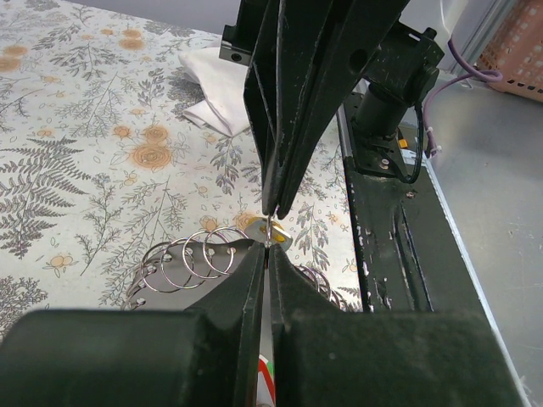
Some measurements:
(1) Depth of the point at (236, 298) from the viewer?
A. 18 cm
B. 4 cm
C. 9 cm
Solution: C
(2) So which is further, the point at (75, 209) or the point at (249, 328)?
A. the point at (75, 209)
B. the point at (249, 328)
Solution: A
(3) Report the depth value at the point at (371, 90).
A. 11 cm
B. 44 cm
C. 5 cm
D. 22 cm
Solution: B
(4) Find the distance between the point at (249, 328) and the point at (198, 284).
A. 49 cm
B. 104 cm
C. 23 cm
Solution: C
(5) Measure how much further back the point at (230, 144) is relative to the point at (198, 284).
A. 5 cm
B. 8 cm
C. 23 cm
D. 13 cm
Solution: D
